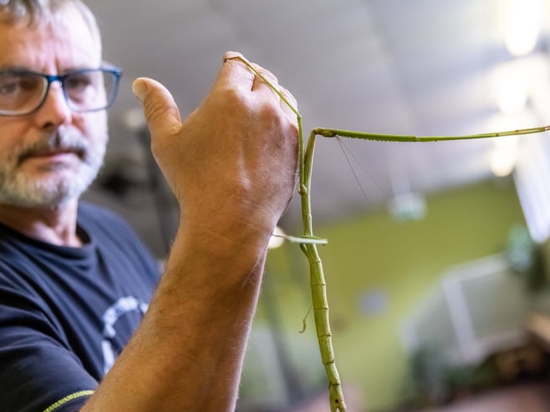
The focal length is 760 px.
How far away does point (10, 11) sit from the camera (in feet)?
3.80

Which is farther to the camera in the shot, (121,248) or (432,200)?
(432,200)

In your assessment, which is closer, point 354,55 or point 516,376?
point 354,55

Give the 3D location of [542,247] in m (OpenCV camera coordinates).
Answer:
(4.06, 0.63, 11.62)

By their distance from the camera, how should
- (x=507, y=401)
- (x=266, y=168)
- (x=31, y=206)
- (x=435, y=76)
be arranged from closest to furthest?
(x=266, y=168), (x=31, y=206), (x=435, y=76), (x=507, y=401)

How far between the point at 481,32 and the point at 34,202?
511 centimetres

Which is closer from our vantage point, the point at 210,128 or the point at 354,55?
the point at 210,128

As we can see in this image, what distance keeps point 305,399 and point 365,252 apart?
7.01 metres

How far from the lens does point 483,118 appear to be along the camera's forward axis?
27.3 ft

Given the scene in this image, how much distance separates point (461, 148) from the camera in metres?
9.55

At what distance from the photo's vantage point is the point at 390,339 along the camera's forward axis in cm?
1291

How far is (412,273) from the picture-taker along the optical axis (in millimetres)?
13172

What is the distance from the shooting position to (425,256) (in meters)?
13.1

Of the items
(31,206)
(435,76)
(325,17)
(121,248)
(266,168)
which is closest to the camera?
(266,168)

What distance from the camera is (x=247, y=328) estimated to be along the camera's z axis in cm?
68

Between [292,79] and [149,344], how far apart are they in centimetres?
519

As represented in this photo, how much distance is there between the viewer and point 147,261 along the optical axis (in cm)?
160

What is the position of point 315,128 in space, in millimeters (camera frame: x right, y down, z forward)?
(35, -66, 648)

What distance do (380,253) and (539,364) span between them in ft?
11.1

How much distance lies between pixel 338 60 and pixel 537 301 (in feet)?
24.1

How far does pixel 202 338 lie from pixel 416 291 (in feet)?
41.8

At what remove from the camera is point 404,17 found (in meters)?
5.06

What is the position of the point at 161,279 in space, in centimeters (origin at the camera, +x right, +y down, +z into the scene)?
(-10, 7, 68)
